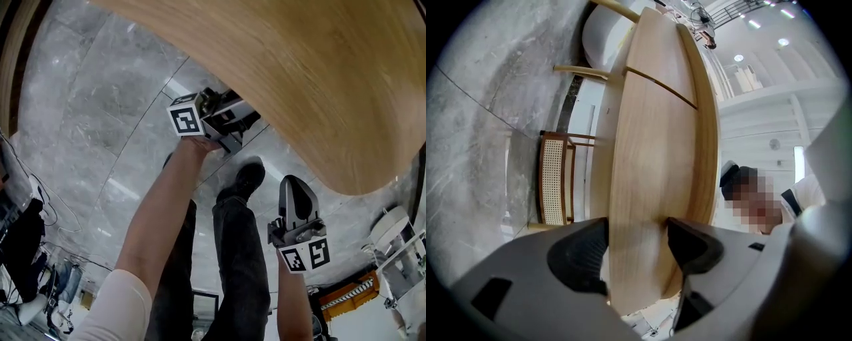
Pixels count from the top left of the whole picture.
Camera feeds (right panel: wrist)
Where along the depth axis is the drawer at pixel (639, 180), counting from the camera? about 0.078 m
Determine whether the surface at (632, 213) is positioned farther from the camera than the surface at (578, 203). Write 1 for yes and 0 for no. 0
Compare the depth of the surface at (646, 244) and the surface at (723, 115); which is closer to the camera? the surface at (646, 244)
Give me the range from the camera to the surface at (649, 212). about 0.082 m
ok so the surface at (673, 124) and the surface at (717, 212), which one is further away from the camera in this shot the surface at (717, 212)
